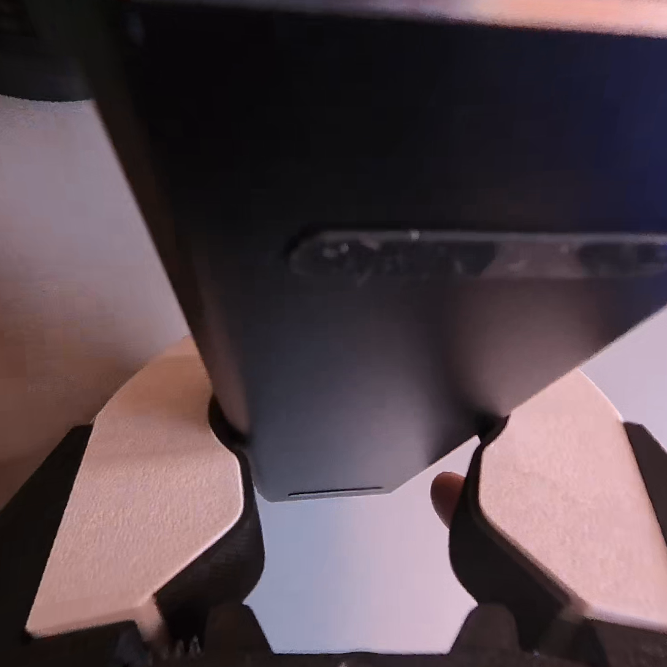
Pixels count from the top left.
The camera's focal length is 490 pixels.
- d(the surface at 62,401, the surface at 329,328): 16.9 centimeters
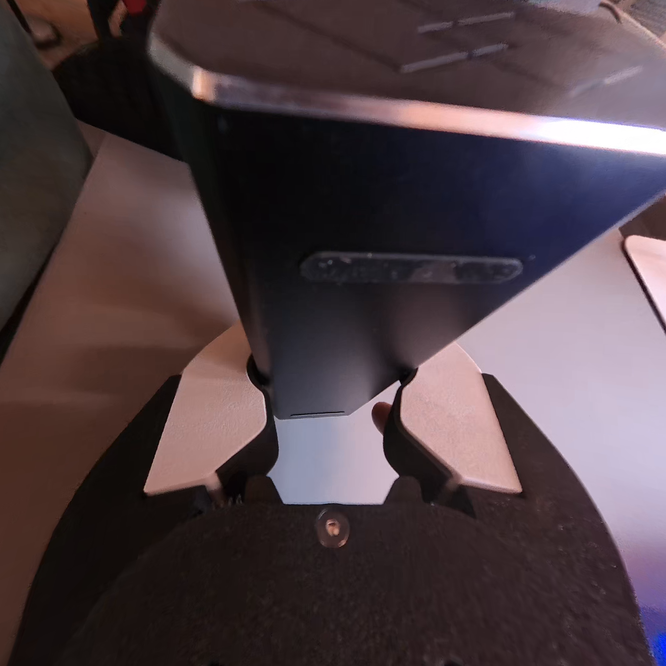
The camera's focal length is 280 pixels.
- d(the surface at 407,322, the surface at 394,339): 0.8 centimeters
